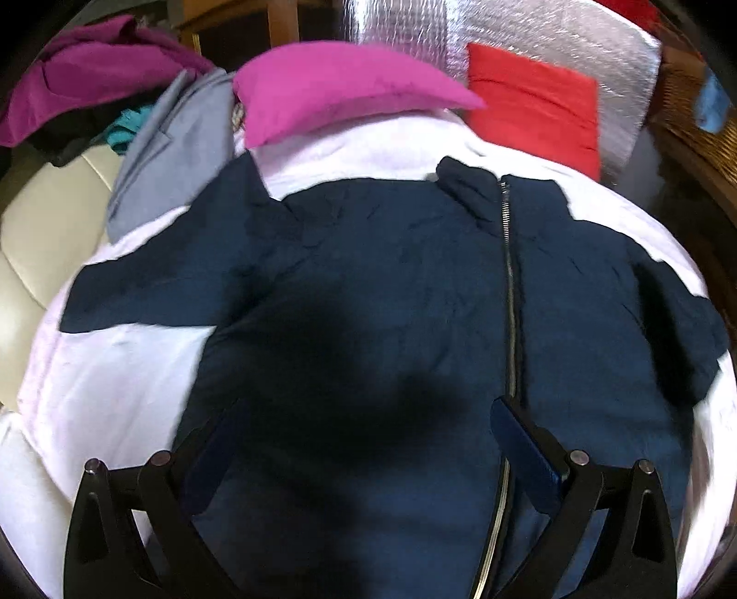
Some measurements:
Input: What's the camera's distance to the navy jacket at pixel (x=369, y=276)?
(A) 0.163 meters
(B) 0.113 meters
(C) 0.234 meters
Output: C
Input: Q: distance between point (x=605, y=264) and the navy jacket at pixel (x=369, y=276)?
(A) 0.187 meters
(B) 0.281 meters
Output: B
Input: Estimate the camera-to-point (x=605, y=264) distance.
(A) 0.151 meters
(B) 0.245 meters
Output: B
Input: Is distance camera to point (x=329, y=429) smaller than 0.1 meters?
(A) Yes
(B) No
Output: B
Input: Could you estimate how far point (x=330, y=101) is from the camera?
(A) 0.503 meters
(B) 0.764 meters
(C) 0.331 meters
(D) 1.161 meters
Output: C
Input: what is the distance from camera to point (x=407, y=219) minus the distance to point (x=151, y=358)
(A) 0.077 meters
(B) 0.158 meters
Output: A
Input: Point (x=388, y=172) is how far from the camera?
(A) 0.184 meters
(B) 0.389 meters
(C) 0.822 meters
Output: B
